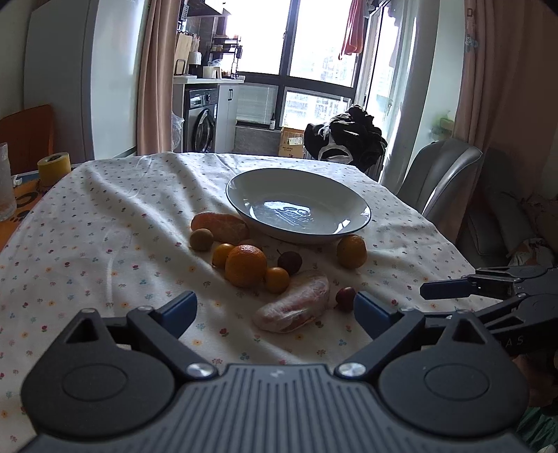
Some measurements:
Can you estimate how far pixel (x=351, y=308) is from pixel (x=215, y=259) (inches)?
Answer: I'd say 5.7 in.
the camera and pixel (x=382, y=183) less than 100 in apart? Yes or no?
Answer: yes
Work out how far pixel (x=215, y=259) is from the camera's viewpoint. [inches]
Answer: The depth is 10.3 in.
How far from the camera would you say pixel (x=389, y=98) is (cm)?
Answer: Its depth is about 141.5 cm.
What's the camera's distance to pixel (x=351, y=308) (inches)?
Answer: Looks like 9.3 in.
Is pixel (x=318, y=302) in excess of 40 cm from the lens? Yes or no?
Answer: no
